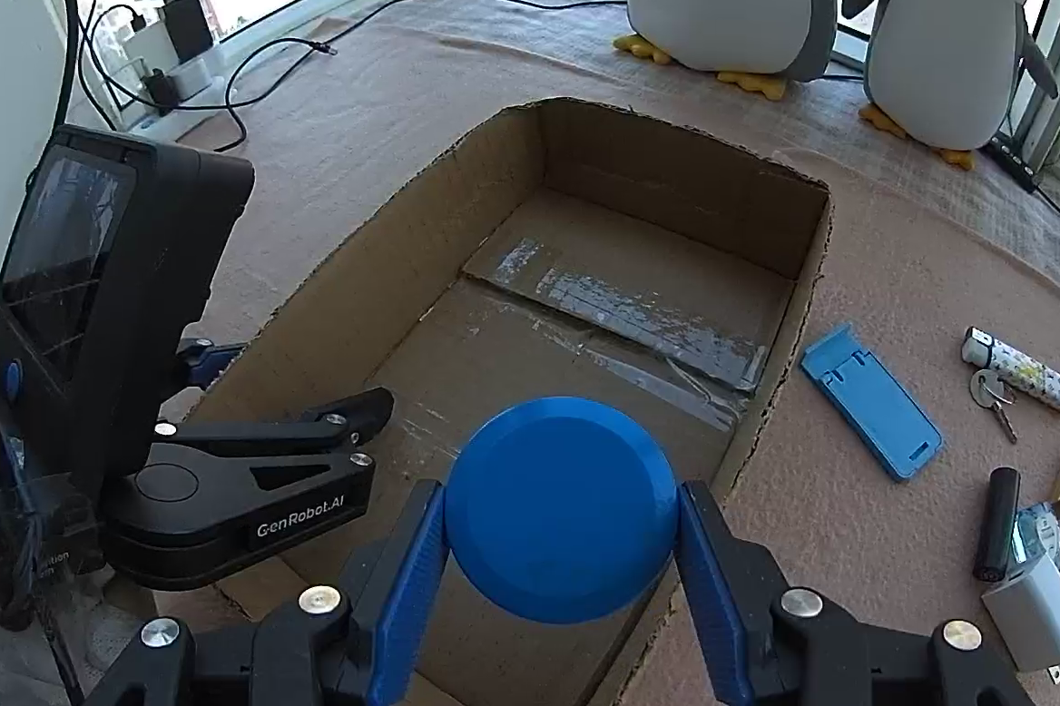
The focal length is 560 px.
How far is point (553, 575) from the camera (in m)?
0.10
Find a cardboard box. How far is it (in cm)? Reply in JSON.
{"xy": [629, 261], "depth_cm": 27.7}
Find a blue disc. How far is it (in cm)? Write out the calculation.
Location: (558, 498)
Endpoints: (446, 510), (676, 510)
Span in the image = 676 - 446 = 230 px
True span ≈ 4.7 cm
Depth = focal length × true span / span in the image = 560 × 4.7 / 230 = 11.4 cm
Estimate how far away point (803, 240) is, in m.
0.24
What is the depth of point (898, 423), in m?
0.22
